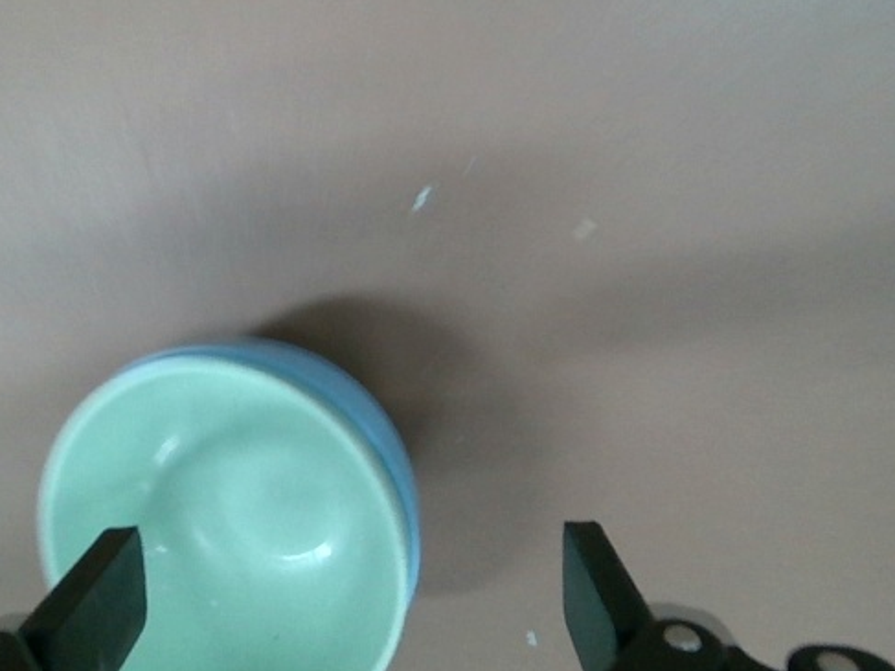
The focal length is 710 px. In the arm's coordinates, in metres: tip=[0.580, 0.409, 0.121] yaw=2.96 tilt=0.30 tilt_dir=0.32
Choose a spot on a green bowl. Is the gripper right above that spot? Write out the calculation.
Green bowl: pixel (269, 510)
Spot straight below the gripper: (453, 352)
Gap right in the picture ≈ -0.069 m
Gap up in the picture ≈ -0.062 m
Picture right, in the arm's axes = (cos(yaw), sin(yaw)) = (cos(2.96), sin(2.96)) = (-0.984, 0.181)
Picture up, in the arm's axes = (-sin(yaw), cos(yaw)) = (-0.181, -0.984)
Move = gap right · picture right + gap up · picture up = -0.069 · (-0.984, 0.181) + (-0.062) · (-0.181, -0.984) = (0.079, 0.049) m
Target = tip + move = (0.580, 0.409) + (0.079, 0.049) = (0.659, 0.458) m
Length of the move = √(0.079² + 0.049²) = 0.093 m
Lined up (within 0.02 m)? 0.093 ≥ 0.02, so no
